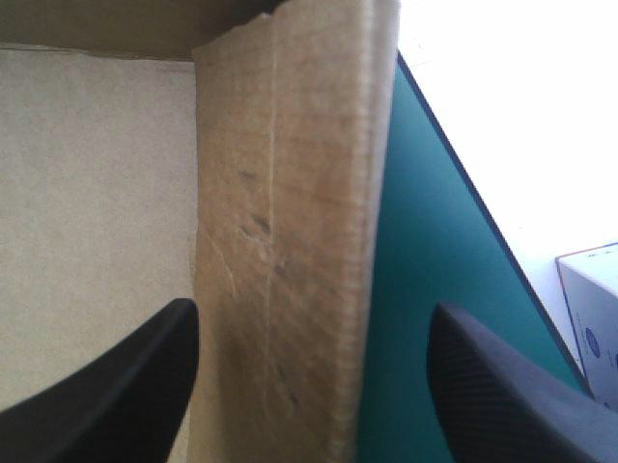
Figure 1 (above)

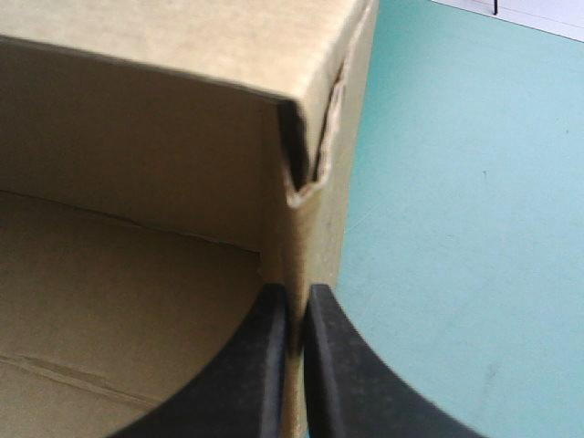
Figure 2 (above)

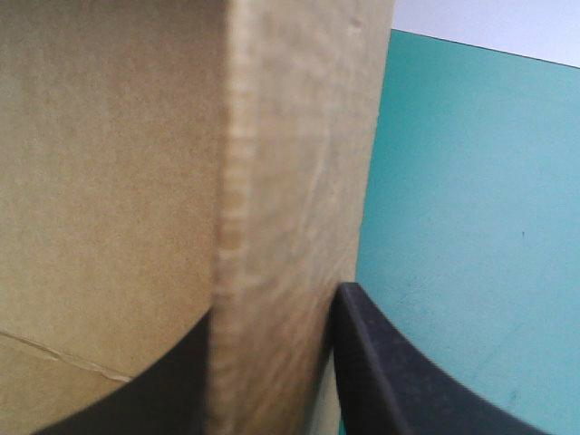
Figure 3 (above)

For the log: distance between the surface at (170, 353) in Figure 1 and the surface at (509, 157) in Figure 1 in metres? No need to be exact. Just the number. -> 0.20
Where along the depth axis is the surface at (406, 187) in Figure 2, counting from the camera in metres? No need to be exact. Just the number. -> 0.33
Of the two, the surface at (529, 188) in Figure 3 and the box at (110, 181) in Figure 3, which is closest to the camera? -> box at (110, 181) in Figure 3
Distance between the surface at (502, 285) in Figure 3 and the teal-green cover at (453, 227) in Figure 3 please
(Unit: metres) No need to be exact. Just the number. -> 0.07
